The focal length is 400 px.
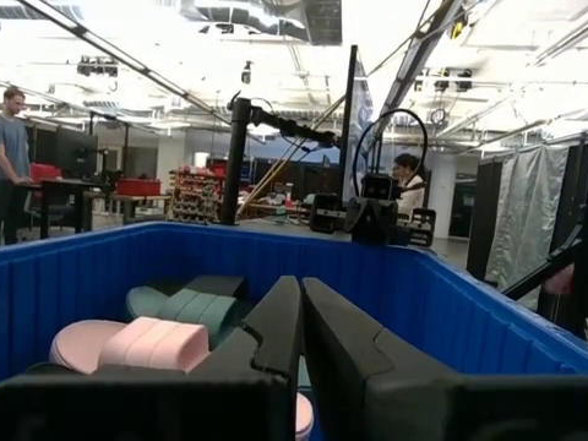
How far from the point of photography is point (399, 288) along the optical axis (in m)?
0.55

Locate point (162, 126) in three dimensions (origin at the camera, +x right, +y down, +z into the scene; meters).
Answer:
(-1.901, -1.347, 5.583)

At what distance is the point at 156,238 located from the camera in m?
0.62

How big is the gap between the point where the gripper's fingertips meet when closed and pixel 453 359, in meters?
0.32

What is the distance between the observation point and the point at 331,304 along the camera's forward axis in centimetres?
8.7

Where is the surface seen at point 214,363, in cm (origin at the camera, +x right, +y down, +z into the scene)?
(-1.2, 2.2, 6.0)

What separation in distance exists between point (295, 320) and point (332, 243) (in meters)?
0.51

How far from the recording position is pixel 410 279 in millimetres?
528

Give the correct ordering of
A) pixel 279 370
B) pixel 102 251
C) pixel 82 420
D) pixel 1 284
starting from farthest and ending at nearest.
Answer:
1. pixel 102 251
2. pixel 1 284
3. pixel 279 370
4. pixel 82 420

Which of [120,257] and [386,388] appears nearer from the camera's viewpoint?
[386,388]

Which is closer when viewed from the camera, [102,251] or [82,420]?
[82,420]

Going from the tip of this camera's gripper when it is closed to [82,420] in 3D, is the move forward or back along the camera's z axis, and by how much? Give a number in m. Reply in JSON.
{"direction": "back", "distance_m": 0.076}

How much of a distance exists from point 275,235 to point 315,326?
52.1 cm

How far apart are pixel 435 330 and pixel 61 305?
0.41m

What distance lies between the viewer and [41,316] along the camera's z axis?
1.280ft

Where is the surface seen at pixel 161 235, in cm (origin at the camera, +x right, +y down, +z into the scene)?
(-21.6, 2.5, 62.7)

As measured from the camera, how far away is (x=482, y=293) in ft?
1.15

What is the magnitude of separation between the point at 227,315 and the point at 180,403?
0.43m

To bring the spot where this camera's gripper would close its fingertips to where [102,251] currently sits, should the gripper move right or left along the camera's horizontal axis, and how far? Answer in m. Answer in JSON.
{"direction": "left", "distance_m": 0.245}

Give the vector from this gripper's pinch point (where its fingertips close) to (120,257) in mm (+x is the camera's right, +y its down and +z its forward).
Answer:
(-239, 31, 415)

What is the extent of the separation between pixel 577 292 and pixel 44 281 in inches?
31.52

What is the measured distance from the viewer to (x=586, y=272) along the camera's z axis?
0.69 meters

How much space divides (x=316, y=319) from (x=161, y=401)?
0.176 feet

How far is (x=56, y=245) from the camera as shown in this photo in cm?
40.9

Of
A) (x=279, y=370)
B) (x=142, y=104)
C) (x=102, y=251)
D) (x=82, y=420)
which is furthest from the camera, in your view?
(x=142, y=104)

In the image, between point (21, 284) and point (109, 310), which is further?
point (109, 310)

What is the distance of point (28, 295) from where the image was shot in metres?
0.37
